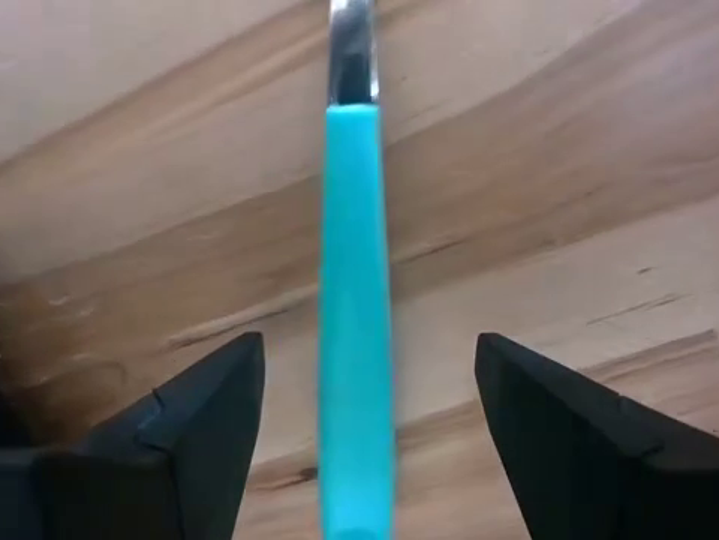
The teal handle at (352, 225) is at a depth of 101 mm.
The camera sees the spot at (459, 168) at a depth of 107 mm.
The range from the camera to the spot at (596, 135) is 105 mm.
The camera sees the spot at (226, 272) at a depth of 116 mm.
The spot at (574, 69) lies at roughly 101 mm from the camera.
